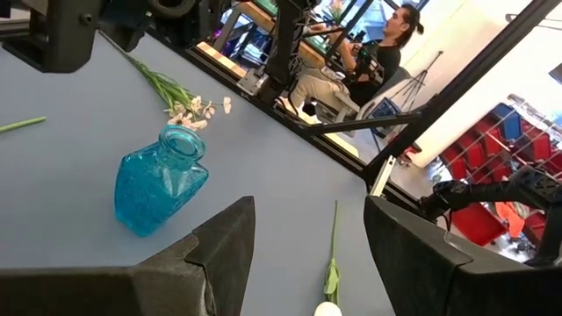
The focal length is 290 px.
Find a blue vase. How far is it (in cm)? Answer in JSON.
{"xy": [162, 175], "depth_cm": 26.8}
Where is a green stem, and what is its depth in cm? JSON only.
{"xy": [33, 121], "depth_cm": 34.2}
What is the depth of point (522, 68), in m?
3.866
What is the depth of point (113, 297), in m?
0.036
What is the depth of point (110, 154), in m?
0.375
